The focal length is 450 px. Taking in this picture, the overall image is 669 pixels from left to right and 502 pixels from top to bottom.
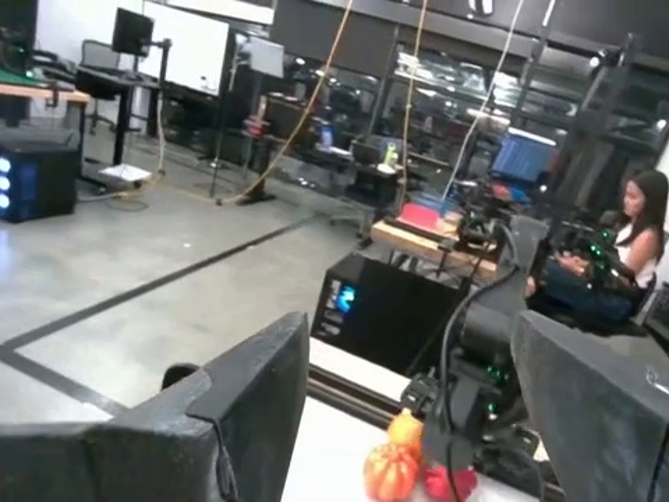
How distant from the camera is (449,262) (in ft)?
6.615

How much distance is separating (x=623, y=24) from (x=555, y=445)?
217.77 inches

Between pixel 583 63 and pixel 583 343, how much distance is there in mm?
5166

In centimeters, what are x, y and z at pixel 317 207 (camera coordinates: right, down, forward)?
(-19.2, -51.5, 536.4)

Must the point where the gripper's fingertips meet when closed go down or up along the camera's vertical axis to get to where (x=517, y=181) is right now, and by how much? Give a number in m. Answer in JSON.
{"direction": "up", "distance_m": 0.524}

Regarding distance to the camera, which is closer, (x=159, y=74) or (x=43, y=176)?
(x=43, y=176)

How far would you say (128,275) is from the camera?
9.444 ft

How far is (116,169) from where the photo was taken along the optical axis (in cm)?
432.2

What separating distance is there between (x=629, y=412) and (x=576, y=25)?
17.901 feet

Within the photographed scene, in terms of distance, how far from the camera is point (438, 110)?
457.8 cm

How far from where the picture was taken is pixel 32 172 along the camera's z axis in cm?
309.6

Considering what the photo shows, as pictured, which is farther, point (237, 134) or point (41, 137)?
point (237, 134)

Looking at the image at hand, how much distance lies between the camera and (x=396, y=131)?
15.446 feet

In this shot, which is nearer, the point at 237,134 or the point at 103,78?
the point at 103,78

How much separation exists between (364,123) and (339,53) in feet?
2.608

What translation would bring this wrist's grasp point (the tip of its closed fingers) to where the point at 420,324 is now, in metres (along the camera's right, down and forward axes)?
(0.378, 0.316, 1.943)

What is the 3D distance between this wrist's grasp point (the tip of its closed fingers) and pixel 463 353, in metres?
0.413

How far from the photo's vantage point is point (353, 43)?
15.396 ft

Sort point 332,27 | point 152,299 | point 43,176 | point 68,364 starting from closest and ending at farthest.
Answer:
1. point 68,364
2. point 152,299
3. point 43,176
4. point 332,27

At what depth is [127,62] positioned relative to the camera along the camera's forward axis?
4.105 metres

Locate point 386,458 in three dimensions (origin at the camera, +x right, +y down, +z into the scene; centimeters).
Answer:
(7.6, 30.0, 64.4)

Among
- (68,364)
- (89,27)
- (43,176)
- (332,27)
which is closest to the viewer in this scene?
(68,364)

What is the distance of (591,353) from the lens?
0.253 feet

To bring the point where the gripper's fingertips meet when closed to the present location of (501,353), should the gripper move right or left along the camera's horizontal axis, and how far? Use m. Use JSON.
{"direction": "right", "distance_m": 0.158}

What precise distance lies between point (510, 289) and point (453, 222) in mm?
1972

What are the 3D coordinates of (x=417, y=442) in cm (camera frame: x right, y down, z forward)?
(12.9, 29.6, 68.5)

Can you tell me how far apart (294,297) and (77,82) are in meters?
2.415
